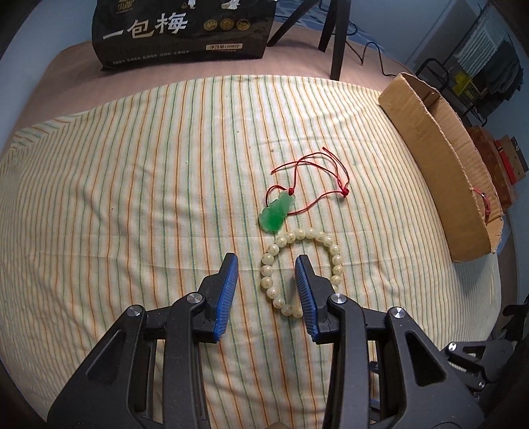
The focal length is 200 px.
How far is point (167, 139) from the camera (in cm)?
14.8
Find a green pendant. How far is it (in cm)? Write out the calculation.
Location: (272, 216)
Opposite edges: (265, 231), (285, 190)
Size in pixels = sqrt((285 - 265)**2 + (231 - 190)**2) = 46 px
Actual size ~ 3.3 cm
Depth = focal length * actual size / size in pixels = 200 * 3.3 / 46 = 14.3 cm
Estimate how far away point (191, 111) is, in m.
0.163
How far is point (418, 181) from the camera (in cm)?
19.6
